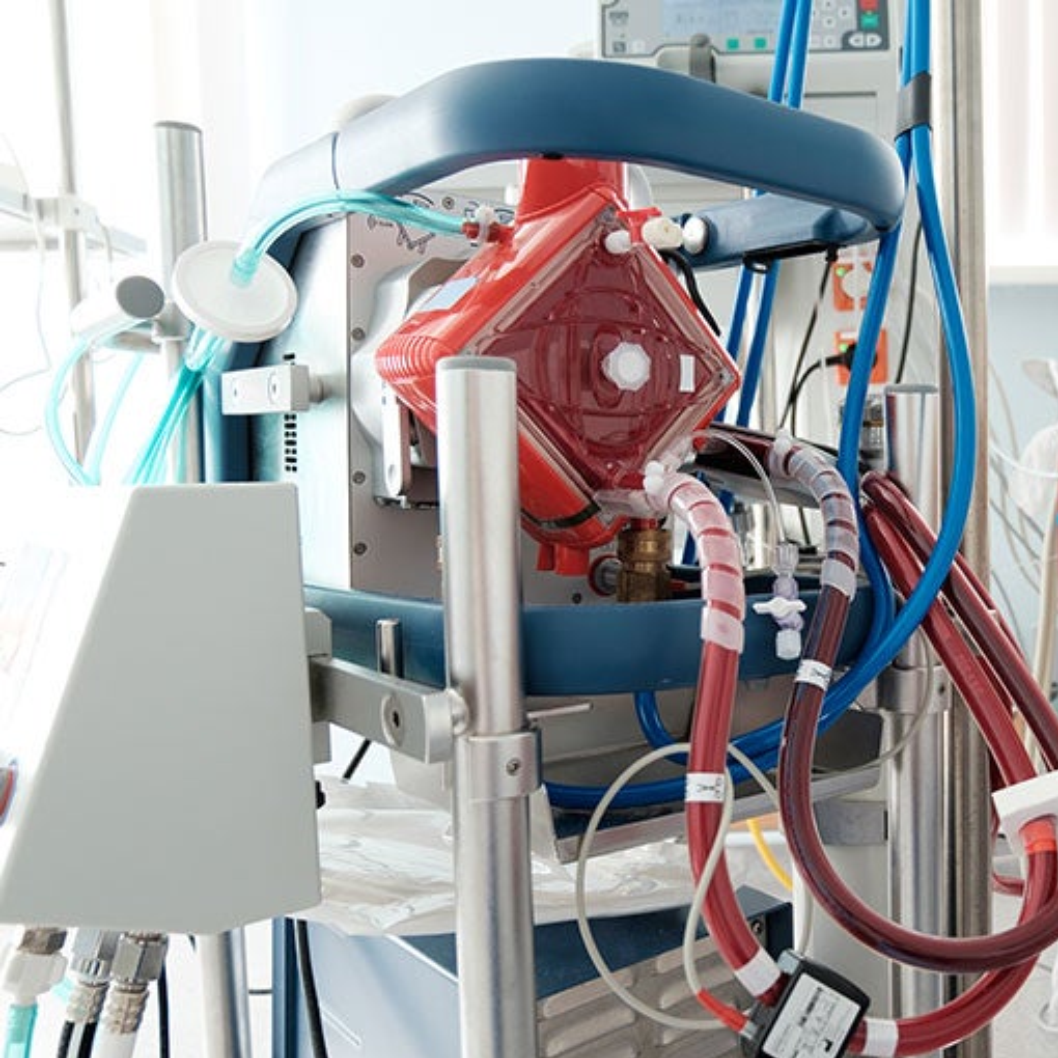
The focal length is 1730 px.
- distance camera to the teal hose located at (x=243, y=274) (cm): 116.6
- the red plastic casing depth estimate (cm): 108.1
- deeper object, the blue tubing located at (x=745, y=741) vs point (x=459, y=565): blue tubing located at (x=745, y=741)
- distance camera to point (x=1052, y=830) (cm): 102.2
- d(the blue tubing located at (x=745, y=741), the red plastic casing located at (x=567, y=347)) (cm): 28.9
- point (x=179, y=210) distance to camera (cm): 135.4
